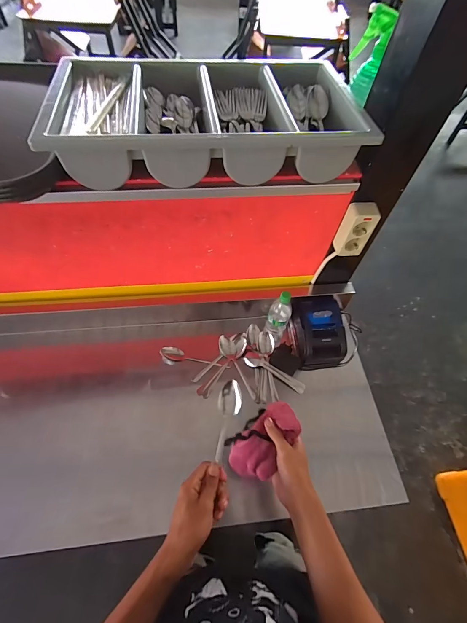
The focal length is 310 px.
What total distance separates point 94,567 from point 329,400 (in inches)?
41.30

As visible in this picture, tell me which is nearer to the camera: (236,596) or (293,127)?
(236,596)

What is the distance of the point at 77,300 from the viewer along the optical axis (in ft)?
2.577

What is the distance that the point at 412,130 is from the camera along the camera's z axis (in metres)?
0.512

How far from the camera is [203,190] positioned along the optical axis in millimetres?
533

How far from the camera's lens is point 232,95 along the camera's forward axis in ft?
1.855

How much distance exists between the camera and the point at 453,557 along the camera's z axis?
1309 mm

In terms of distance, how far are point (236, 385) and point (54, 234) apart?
468 mm

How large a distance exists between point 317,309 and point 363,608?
0.557 metres

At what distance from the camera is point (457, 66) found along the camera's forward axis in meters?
0.436

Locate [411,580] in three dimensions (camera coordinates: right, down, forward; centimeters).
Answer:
(72.1, 108.5, 125.0)

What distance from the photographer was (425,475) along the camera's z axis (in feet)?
4.853

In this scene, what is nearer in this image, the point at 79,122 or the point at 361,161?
the point at 79,122

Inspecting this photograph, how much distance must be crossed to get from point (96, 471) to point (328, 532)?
0.498 metres

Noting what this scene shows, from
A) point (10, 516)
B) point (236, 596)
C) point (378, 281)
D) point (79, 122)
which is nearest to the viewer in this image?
point (236, 596)

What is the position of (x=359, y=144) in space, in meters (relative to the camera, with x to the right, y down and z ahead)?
(0.197, -0.261, 0.484)

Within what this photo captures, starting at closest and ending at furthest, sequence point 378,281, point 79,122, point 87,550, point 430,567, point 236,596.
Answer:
1. point 236,596
2. point 79,122
3. point 87,550
4. point 430,567
5. point 378,281

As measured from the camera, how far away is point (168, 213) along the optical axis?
1.953ft

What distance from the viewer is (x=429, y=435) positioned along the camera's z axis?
159.1 cm

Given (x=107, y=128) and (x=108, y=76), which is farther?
(x=108, y=76)

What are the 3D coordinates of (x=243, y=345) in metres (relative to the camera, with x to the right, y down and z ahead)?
(0.026, 0.089, 0.801)

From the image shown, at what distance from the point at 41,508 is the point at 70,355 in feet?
1.313

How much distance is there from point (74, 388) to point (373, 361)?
1616 millimetres
